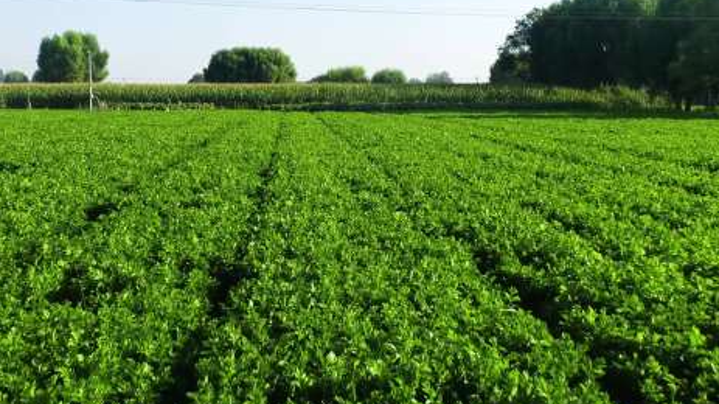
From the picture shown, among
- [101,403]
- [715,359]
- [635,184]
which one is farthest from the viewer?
[635,184]

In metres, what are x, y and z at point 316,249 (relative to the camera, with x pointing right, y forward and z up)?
(-0.71, 9.02, -0.77)

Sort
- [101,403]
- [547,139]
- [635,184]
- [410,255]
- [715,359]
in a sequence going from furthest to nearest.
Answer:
1. [547,139]
2. [635,184]
3. [410,255]
4. [715,359]
5. [101,403]

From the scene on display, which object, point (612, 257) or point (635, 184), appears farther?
point (635, 184)

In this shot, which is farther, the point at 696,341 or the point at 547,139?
the point at 547,139

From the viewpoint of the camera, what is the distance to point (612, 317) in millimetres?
6773

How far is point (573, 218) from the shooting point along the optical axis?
12.1 metres

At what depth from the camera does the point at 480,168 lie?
1880cm

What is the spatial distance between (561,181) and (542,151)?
27.9 ft

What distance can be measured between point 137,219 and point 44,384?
245 inches

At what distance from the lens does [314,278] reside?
7.87m

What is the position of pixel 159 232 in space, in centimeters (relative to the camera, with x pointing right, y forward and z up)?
(-370, 1018, -56)

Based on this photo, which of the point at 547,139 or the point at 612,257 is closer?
the point at 612,257

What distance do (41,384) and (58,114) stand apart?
5997 cm

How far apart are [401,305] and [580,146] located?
73.2 feet

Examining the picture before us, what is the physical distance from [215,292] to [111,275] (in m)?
1.49

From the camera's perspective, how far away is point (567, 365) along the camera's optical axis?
569 cm

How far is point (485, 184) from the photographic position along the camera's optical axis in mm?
15859

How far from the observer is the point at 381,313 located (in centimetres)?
669

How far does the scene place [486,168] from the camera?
18.9 m

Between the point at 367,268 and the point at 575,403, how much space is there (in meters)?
3.83

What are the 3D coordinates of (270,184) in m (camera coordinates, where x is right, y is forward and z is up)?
(-2.47, 15.46, 0.49)

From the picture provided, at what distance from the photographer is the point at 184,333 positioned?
20.9ft
